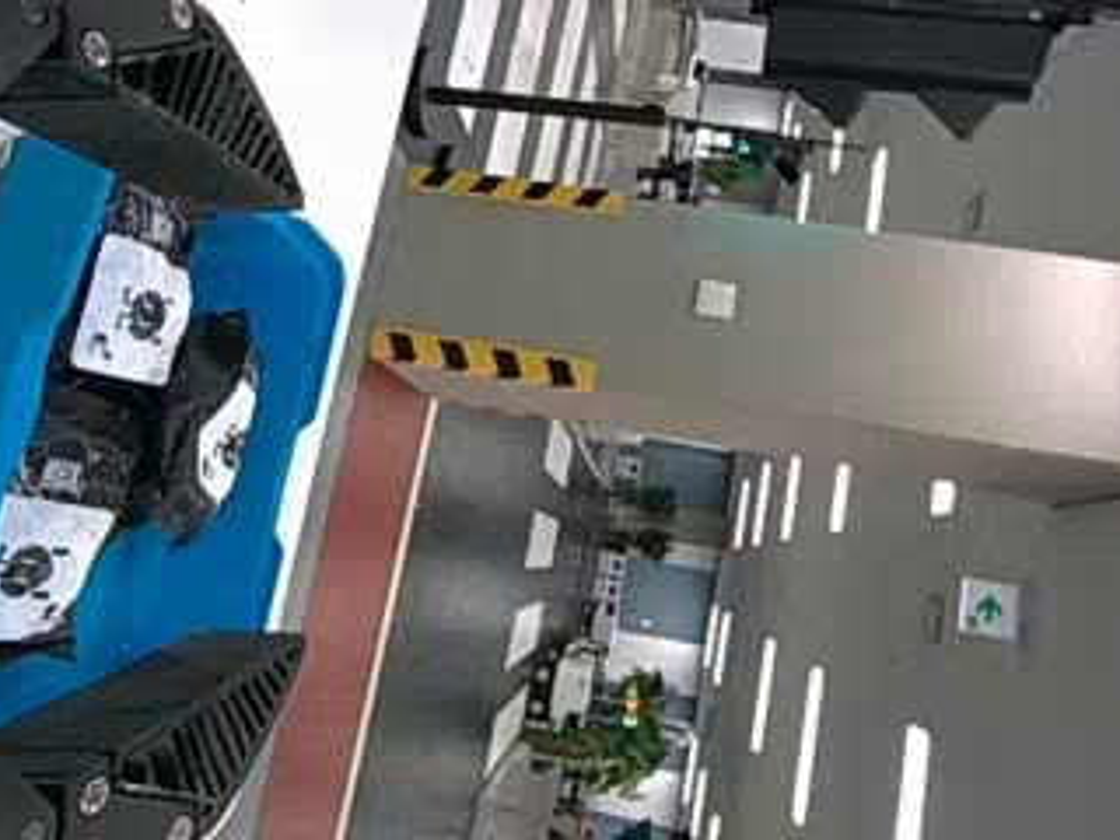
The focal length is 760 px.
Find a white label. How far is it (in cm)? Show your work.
Position in the image: (138, 309)
Edge pixels: (118, 376), (154, 251)
Apparent size = sqrt((154 - 118)^2 + (376 - 251)^2) = 130 px
True size ≈ 6.4 cm
Distance from the camera = focal length * true size / apparent size = 760 * 6.4 / 130 = 37.4 cm
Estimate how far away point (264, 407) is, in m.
0.522
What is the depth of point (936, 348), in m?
2.473
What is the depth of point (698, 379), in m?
2.521
